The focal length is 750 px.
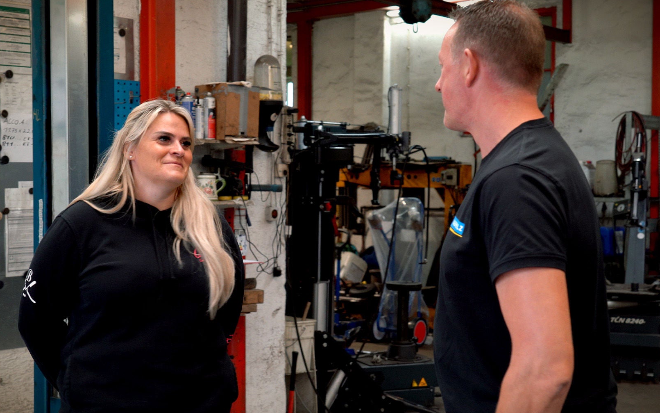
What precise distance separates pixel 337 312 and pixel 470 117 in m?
5.62

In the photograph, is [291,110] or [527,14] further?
[291,110]

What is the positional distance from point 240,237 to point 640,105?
18.5 ft

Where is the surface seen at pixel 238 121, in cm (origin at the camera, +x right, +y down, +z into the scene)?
(-43, -40, 350)

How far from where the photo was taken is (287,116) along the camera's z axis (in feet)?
13.7

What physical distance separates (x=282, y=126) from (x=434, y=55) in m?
5.62

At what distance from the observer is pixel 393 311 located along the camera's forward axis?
6345 millimetres

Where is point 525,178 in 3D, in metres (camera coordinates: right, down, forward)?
(0.29, -0.04, 1.10)

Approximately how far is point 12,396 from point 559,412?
9.65 ft

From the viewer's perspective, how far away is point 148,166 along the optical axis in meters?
1.95

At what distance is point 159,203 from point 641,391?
462 cm

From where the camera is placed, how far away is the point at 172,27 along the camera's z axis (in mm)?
3513

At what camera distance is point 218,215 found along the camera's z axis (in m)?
2.10

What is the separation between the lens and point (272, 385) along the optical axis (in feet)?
13.5

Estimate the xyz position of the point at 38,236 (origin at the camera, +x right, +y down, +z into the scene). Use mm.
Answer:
(-973, 101, 2495)

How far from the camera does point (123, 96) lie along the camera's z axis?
3.32 meters

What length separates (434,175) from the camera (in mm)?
7421

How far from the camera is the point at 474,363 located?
3.90 feet

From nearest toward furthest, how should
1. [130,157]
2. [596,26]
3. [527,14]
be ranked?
[527,14], [130,157], [596,26]

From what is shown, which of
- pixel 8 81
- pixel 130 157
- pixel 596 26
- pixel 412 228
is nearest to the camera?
pixel 130 157

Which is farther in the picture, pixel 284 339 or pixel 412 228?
pixel 412 228

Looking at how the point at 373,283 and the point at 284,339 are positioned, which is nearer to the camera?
the point at 284,339

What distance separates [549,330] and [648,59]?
7.67 m
